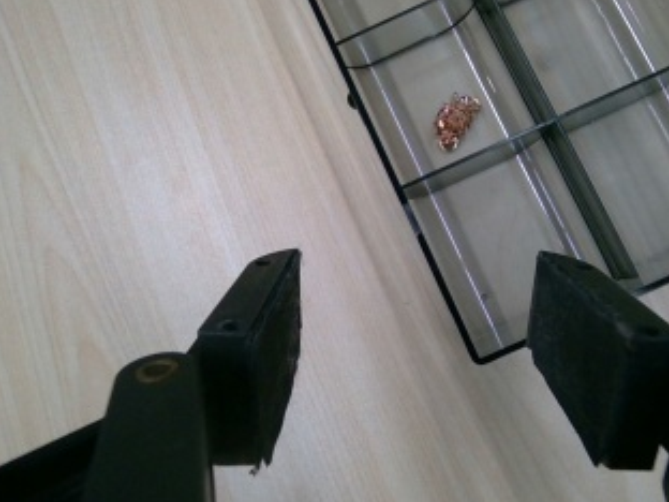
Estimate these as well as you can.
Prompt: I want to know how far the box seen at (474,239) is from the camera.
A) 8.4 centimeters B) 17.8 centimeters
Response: B)

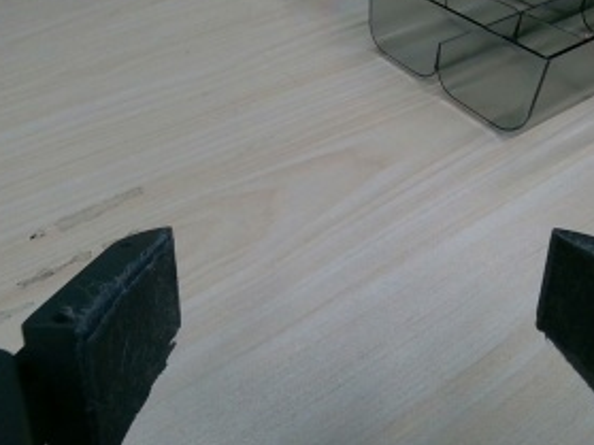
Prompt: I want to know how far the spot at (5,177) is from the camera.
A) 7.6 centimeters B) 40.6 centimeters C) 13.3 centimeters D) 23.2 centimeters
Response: D)

